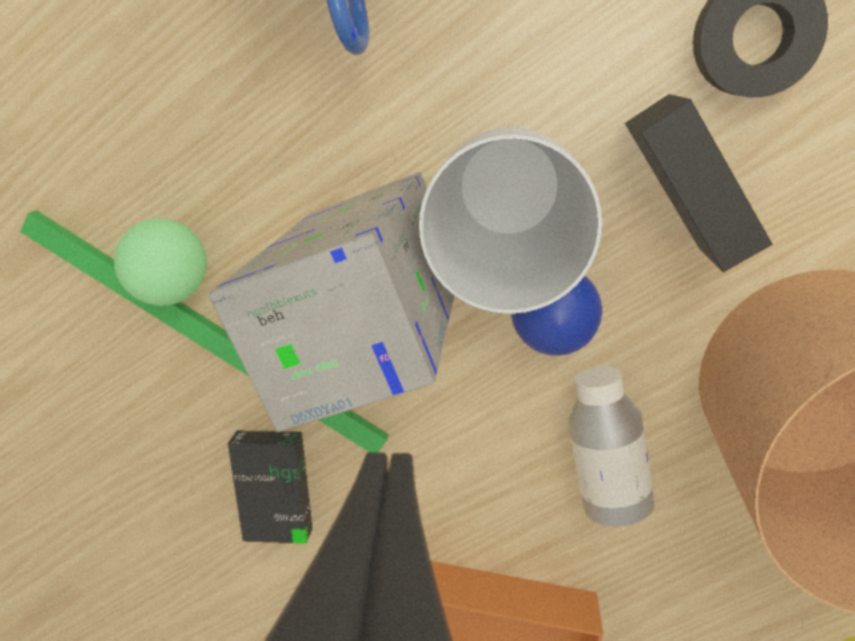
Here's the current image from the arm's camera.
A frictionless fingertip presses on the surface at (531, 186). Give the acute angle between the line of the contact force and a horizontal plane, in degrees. 90
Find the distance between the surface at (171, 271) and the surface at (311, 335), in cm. 17.3
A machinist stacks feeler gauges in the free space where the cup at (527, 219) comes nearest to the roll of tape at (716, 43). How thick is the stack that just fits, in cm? 9.1
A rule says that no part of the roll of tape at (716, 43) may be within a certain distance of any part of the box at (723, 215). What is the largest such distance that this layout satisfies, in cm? 2.0
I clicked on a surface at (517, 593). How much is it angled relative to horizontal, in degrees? 90
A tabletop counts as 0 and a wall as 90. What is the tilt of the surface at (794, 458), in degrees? 0
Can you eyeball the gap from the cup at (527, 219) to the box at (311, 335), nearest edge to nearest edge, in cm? 0.6
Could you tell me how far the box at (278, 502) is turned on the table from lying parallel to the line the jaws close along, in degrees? 87
